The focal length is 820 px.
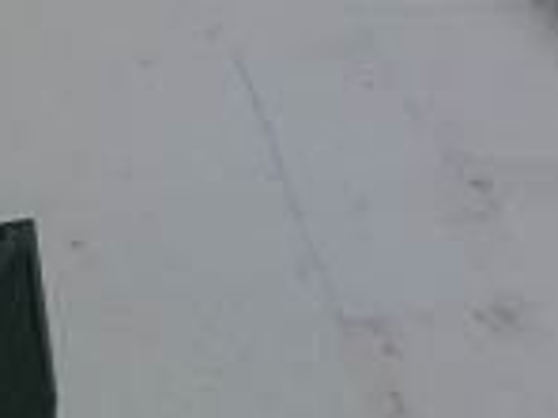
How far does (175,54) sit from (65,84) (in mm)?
40

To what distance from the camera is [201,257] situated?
220 millimetres

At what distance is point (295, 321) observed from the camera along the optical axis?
20.6 centimetres

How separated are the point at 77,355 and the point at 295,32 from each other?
165mm

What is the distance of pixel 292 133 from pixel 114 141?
2.15 inches

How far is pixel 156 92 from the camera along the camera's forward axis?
0.899ft

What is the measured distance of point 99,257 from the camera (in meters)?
0.217

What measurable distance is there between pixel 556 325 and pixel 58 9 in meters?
0.208

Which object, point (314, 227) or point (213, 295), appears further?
point (314, 227)

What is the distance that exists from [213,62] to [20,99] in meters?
0.066

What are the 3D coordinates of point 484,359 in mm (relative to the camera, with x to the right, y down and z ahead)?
(52, 38, 202)

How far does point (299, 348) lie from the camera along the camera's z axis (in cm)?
20.0

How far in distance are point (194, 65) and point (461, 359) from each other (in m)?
0.144

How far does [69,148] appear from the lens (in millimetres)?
248

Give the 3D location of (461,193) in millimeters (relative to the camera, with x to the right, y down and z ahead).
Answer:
(57, -5, 249)

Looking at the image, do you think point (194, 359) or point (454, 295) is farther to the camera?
point (454, 295)

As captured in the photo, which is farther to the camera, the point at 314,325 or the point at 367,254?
the point at 367,254

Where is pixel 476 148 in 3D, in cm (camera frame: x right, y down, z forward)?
(6.6, -2.0, 26.8)

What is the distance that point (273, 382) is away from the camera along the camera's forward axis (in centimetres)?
19.2

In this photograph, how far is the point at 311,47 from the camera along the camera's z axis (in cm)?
30.6

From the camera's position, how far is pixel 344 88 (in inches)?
11.29
